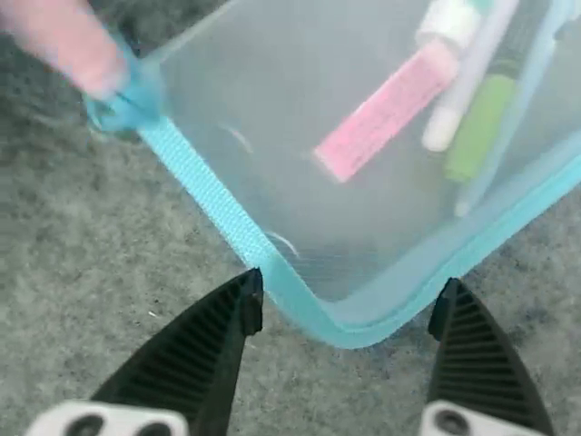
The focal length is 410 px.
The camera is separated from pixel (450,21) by 15.8 cm.
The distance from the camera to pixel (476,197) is 16.6 cm.
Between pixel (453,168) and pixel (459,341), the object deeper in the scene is pixel (453,168).
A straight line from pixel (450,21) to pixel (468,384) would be 13.4 cm long.
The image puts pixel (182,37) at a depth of 14.7 cm.
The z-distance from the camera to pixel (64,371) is 15.3 cm.
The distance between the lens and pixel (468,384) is 8.5 cm.
